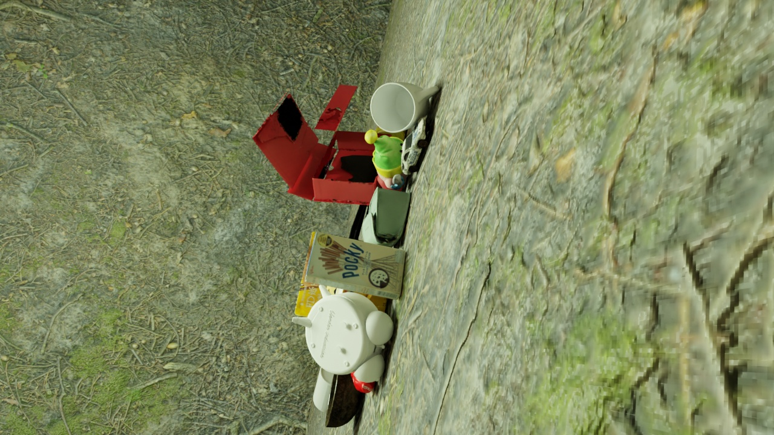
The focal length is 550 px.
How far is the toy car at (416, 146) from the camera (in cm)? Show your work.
Opposite edges: (426, 117), (402, 172)
Real size ≈ 10.0 cm
Size in pixels = √((426 - 402)² + (172 - 117)²) = 60 px
Distance from the camera = focal length × real size / size in pixels = 550 × 10.0 / 60 = 91.7 cm
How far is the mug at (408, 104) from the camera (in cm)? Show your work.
Opposite edges: (372, 118), (439, 87)
Real size ≈ 12.5 cm
Size in pixels = √((439 - 372)² + (118 - 87)²) = 74 px
Distance from the camera = focal length × real size / size in pixels = 550 × 12.5 / 74 = 92.9 cm
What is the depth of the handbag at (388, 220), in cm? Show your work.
Opposite edges: (391, 189), (379, 244)
Real size ≈ 10.2 cm
Size in pixels = √((391 - 379)² + (244 - 189)²) = 56 px
Distance from the camera = focal length × real size / size in pixels = 550 × 10.2 / 56 = 100.2 cm
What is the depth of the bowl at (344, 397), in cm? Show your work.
Opposite edges: (348, 374), (338, 427)
Real size ≈ 10.3 cm
Size in pixels = √((348 - 338)² + (427 - 374)²) = 54 px
Distance from the camera = focal length × real size / size in pixels = 550 × 10.3 / 54 = 104.9 cm
